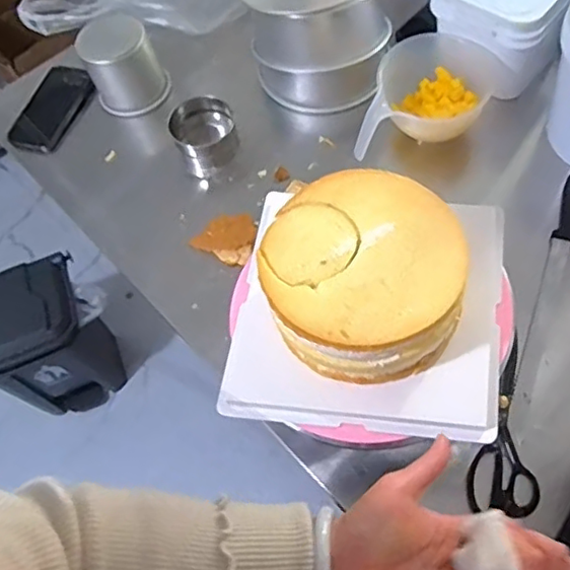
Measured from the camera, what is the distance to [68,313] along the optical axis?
4.363 feet

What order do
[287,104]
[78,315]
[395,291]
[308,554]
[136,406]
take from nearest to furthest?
[308,554] < [395,291] < [287,104] < [78,315] < [136,406]

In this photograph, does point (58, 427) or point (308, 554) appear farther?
point (58, 427)

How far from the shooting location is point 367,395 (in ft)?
1.92

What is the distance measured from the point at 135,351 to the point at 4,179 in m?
0.69

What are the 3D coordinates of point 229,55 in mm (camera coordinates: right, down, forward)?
(-83, -367, 1041)

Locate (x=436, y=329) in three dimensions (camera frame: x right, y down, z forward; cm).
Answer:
(13.5, 4.0, 53.8)

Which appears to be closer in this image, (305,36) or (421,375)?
(421,375)

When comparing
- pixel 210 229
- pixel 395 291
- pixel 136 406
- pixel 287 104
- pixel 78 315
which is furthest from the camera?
pixel 136 406

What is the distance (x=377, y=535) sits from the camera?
1.374 ft

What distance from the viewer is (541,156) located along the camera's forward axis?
3.048 feet

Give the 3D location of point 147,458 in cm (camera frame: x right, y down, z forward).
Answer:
(-31.3, 40.8, 148.2)

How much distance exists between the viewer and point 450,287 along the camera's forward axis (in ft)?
1.73

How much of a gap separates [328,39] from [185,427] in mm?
952

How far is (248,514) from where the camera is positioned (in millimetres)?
433

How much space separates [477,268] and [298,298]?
0.655 ft

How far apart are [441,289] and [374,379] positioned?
0.11 m

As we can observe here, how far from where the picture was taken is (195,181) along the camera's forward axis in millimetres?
948

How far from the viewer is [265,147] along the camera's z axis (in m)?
1.05

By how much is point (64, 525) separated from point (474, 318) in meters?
0.40

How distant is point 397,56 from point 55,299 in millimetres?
853

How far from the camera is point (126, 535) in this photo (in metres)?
0.40

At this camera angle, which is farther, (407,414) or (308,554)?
(407,414)
